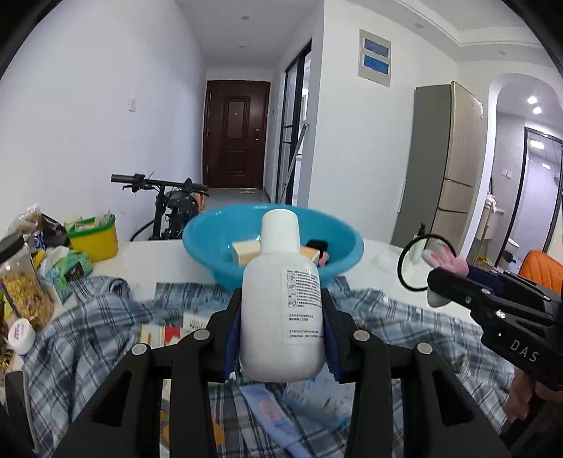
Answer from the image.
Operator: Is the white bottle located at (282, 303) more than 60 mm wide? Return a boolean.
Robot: false
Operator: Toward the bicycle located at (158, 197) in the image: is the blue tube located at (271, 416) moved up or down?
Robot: up
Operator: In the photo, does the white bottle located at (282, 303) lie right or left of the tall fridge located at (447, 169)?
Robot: left
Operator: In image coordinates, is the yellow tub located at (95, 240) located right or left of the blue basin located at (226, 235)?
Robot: left
